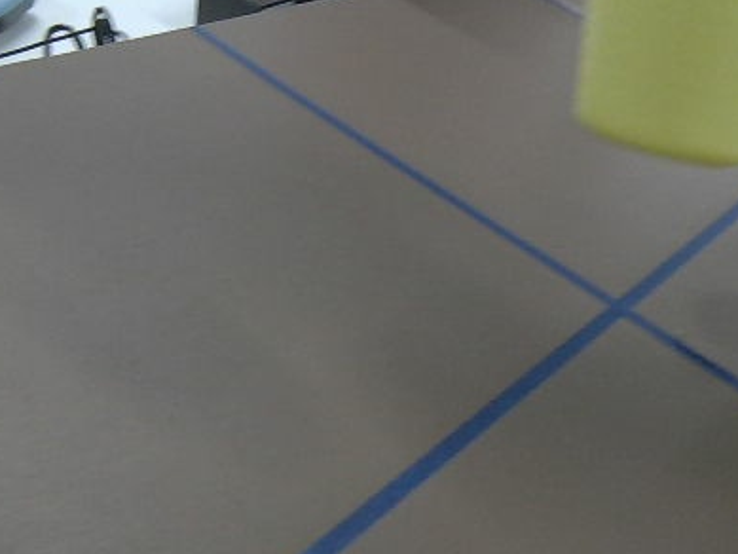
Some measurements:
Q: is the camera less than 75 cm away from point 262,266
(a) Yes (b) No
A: (a) Yes
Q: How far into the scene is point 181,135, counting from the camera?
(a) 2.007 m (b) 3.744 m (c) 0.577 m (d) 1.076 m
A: (c) 0.577 m
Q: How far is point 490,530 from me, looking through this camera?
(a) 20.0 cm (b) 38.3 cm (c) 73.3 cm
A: (b) 38.3 cm
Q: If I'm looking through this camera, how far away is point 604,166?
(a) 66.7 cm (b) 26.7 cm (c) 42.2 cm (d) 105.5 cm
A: (a) 66.7 cm
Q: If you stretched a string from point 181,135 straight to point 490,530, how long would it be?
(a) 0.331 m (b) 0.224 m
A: (a) 0.331 m
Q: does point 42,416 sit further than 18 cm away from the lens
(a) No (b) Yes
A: (b) Yes
